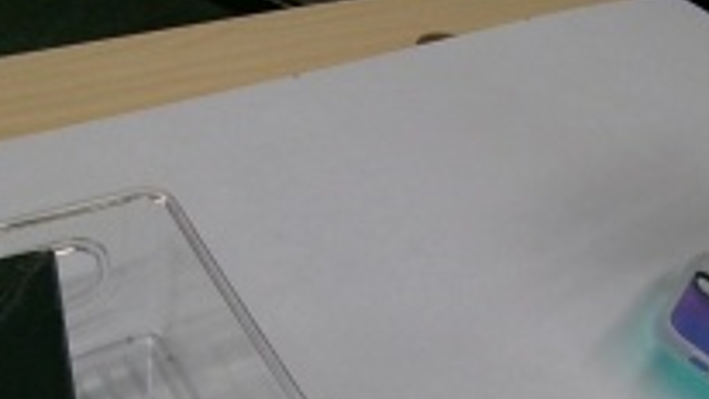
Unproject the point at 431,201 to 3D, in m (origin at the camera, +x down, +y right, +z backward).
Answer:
(0.002, 0.040, -0.388)

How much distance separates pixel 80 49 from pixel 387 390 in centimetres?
29.1

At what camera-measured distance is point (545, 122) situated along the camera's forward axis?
466mm

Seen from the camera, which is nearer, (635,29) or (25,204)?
(25,204)

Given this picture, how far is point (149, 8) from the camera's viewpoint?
1.69 meters

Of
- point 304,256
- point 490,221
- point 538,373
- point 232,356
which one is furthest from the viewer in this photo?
point 490,221

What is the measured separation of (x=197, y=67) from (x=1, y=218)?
7.07 inches

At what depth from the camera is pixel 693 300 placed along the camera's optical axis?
1.130 ft

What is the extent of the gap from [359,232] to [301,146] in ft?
0.22

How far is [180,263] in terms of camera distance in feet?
0.85

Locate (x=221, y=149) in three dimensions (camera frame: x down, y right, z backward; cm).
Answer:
(-2.4, -6.7, -38.7)

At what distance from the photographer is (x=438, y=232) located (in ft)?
1.22

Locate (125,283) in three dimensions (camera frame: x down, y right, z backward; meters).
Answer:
(0.030, -0.081, -0.265)

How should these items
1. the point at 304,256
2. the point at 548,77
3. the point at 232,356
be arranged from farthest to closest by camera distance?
the point at 548,77
the point at 304,256
the point at 232,356

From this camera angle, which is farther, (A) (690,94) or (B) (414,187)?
(A) (690,94)

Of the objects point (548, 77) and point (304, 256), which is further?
point (548, 77)

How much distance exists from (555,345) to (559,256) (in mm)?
60

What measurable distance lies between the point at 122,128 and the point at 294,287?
0.13 m

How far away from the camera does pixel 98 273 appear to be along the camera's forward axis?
0.26m

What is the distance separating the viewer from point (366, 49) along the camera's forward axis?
20.67 inches

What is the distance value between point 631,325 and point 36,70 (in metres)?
0.35

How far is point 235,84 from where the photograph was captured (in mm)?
464

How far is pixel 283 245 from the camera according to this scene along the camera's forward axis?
1.130 ft
